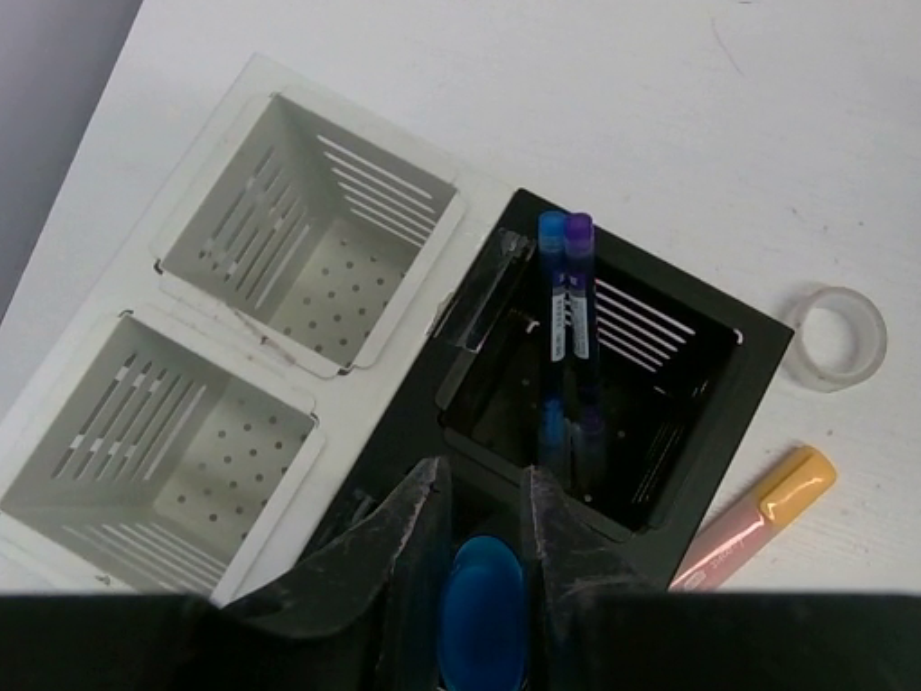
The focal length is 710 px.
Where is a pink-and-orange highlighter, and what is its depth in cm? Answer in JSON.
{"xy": [753, 511], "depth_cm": 34.5}
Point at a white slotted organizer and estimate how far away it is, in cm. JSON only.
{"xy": [338, 186], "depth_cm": 30.1}
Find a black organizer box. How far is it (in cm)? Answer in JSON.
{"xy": [708, 394], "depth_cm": 24.0}
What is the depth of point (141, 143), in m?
0.384
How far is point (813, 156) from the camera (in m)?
0.392
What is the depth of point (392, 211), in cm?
30.2
